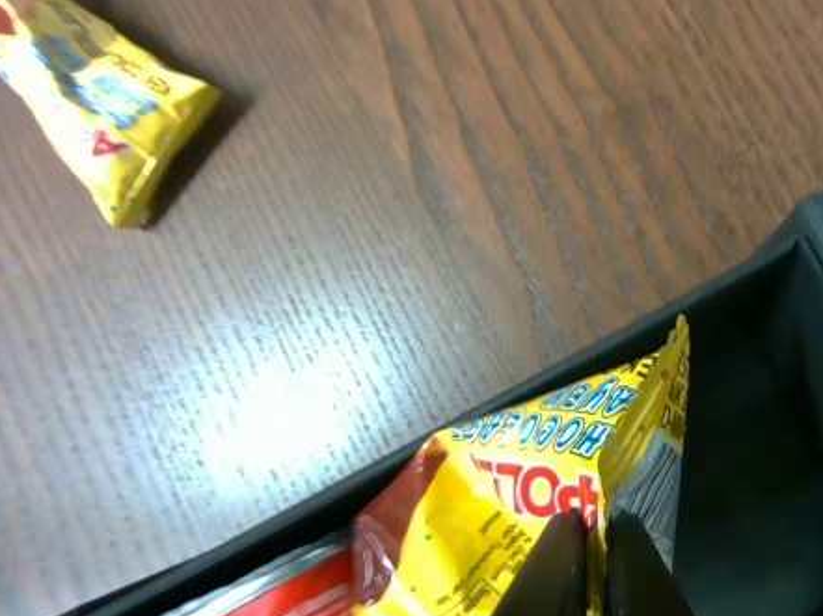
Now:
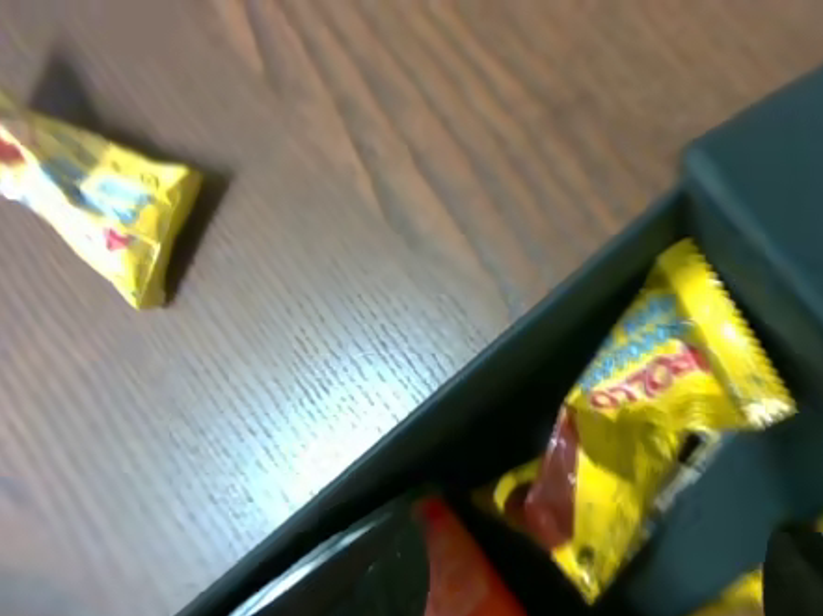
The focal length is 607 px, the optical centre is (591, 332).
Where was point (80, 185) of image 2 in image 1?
[76, 74]
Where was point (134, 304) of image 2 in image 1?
[111, 220]
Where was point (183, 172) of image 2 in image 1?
[198, 85]
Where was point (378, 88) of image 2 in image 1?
[436, 43]
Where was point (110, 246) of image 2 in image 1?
[97, 150]
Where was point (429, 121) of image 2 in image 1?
[484, 92]
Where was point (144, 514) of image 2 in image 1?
[74, 455]
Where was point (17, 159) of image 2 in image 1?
[8, 29]
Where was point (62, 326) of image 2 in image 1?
[20, 225]
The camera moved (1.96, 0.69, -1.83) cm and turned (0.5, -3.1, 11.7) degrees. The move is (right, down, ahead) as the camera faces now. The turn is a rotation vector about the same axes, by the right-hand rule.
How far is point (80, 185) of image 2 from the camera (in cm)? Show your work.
In image 1: (76, 74)
Lens distortion: small
With the camera's turn undone = (76, 74) rotated by (-0.5, 3.1, -11.7) degrees = (93, 193)
Parallax in x = 93 − 80 = 13 px
Pixels from centre = 93 − 591 = -498 px
Depth = (focal length × move right − pixels from centre × move ahead) ÷ parallax = (607 × 1.96 − (-498) × (-1.83)) ÷ 13 = (1189.72 − 911.34) ÷ 13 = 278.38 ÷ 13 = 21.4 cm
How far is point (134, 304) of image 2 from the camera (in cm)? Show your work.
In image 1: (111, 220)
Lens distortion: small
With the camera's turn undone = (111, 220) rotated by (-0.5, 3.1, -11.7) degrees = (151, 322)
Parallax in y = 322 − 304 = 18 px
Pixels from centre = 322 − 332 = -10 px
Depth = (focal length × move down − pixels from centre × move ahead) ÷ parallax = (607 × 0.69 − (-10) × (-1.83)) ÷ 18 = (418.83 − 18.3) ÷ 18 = 400.53 ÷ 18 = 22.3 cm
